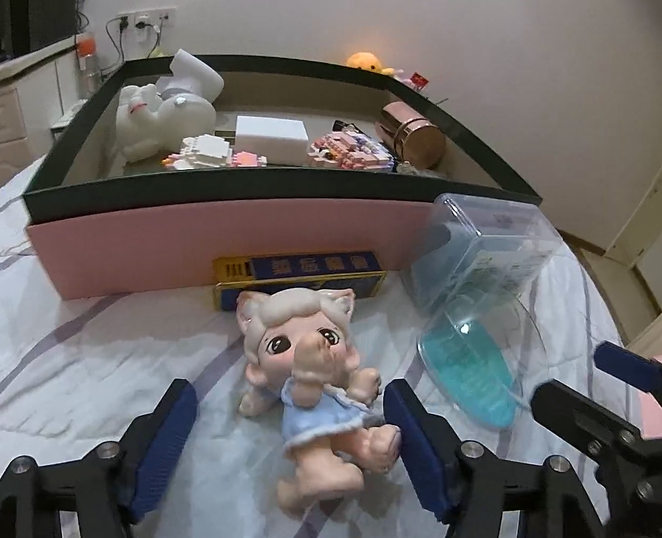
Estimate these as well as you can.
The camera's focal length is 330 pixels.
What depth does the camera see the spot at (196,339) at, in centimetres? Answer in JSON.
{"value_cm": 12.2}
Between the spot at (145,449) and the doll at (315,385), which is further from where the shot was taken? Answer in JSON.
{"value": "doll at (315,385)"}
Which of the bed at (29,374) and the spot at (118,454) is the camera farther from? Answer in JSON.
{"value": "bed at (29,374)"}
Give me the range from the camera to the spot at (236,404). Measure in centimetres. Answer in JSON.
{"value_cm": 10.8}
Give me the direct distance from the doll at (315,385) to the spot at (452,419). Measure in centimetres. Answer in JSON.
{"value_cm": 7.5}
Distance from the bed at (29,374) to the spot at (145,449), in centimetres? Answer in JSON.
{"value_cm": 7.7}
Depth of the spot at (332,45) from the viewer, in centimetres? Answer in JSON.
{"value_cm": 110.4}
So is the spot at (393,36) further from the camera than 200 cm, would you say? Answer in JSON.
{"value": false}
